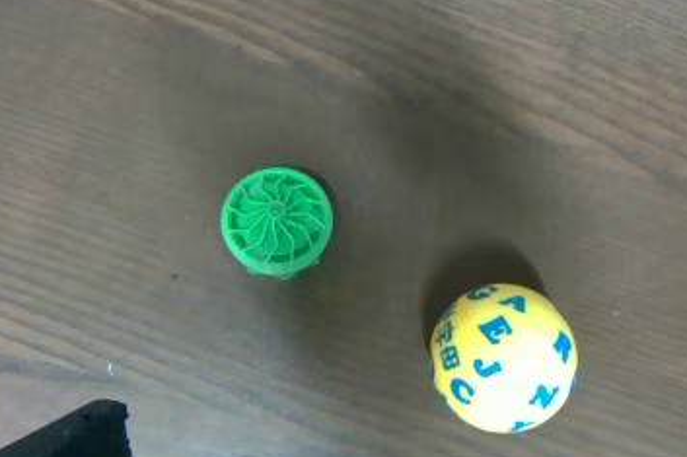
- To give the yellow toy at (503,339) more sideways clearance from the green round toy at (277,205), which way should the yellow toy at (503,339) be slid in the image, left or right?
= right
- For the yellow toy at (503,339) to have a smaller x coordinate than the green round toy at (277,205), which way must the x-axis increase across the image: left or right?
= left
